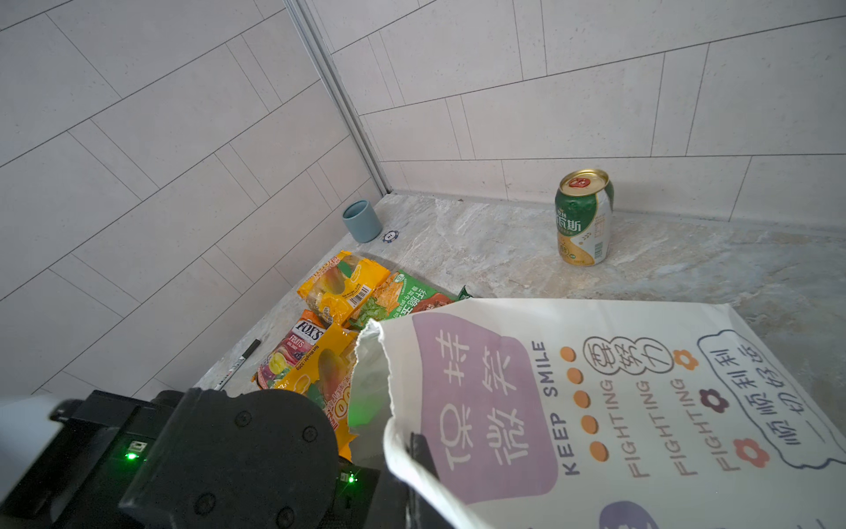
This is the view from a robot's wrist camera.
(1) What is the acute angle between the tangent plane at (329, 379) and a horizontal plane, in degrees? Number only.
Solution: 7
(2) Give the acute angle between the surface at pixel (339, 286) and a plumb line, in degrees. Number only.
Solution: 75
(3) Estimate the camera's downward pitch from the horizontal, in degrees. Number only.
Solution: 37
